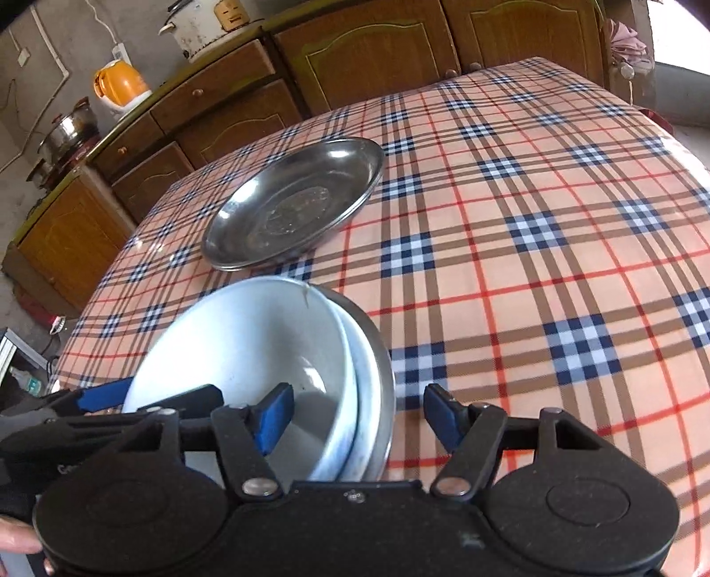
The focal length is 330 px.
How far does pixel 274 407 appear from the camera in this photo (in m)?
0.11

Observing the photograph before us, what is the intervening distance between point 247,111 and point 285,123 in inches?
4.15

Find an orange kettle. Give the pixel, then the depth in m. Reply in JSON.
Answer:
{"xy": [119, 87], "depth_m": 0.679}

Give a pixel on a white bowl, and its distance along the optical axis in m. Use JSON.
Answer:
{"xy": [249, 337], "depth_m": 0.170}

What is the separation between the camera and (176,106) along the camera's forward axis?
25.56 inches

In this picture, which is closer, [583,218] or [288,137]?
[583,218]

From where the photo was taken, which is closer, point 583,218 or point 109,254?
point 583,218

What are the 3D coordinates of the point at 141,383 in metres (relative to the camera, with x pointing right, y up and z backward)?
(-0.109, -0.037, -0.141)

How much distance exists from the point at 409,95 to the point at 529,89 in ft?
0.67

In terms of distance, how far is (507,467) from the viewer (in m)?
0.13

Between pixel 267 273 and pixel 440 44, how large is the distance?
24.87 inches

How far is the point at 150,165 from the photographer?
812mm

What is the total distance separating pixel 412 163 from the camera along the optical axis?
338 mm

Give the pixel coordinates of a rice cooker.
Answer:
(208, 26)

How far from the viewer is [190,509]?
4.6 centimetres

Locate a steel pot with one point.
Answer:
(66, 131)

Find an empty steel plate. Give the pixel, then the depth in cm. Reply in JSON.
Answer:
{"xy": [292, 206], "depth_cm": 35.3}

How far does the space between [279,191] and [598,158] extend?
0.37 metres

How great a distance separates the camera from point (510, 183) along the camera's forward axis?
26.2 cm

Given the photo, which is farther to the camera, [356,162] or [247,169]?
[247,169]

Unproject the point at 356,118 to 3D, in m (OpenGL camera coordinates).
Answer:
(0.001, 0.318, -0.485)

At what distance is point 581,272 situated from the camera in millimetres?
186
